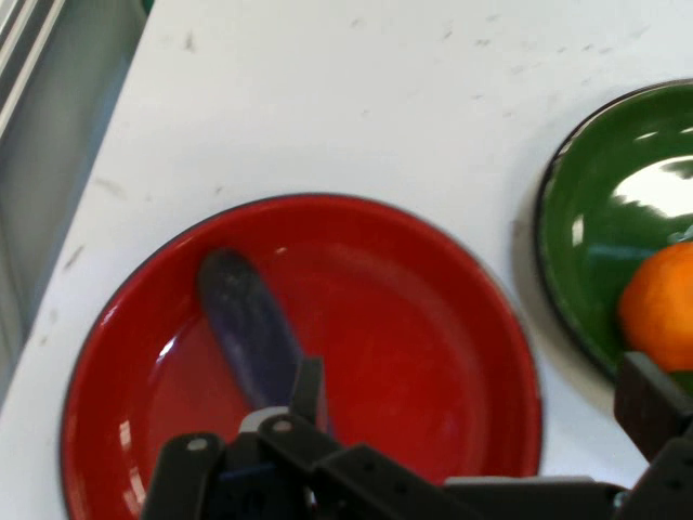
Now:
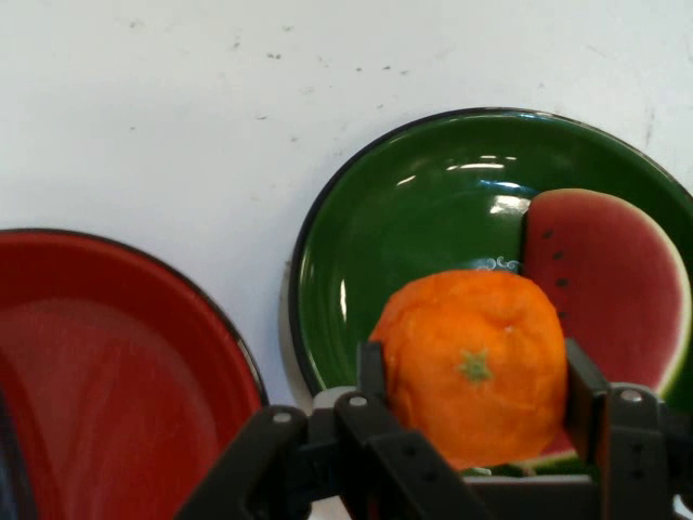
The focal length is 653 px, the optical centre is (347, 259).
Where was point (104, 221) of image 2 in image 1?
[352, 188]
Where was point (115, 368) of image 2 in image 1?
[378, 307]
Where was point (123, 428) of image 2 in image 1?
[392, 355]
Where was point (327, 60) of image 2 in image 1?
[531, 43]
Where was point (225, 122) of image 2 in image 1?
[445, 102]
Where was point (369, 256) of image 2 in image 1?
[590, 214]
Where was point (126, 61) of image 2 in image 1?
[354, 53]
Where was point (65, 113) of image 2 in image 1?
[309, 99]
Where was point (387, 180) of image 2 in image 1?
[604, 146]
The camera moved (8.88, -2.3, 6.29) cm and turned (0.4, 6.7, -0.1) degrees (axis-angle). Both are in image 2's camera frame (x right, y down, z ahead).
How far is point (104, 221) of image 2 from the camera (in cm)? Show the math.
In image 1: (352, 188)
Lens distortion: small
Corrected for the turn = (352, 188) rotated by (-0.4, -6.7, 0.1) degrees = (276, 192)
Shift in x = 276 - 104 = 172 px
Pixels from centre = 276 - 347 = -71 px
Depth = (focal length × move right - pixels from centre × move ahead) / shift = (653 × 8.88 - (-71) × 6.29) / 172 = (5798.64 - (-446.59)) / 172 = 6245.23 / 172 = 36.3 cm
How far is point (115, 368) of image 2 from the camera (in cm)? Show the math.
In image 1: (378, 307)
Lens distortion: small
Corrected for the turn = (378, 307) rotated by (-0.4, -6.7, 0.1) degrees = (301, 312)
Shift in x = 301 - 115 = 186 px
Pixels from centre = 301 - 347 = -46 px
Depth = (focal length × move right - pixels from centre × move ahead) / shift = (653 × 8.88 - (-46) × 6.29) / 186 = (5798.64 - (-289.34)) / 186 = 6087.98 / 186 = 32.7 cm
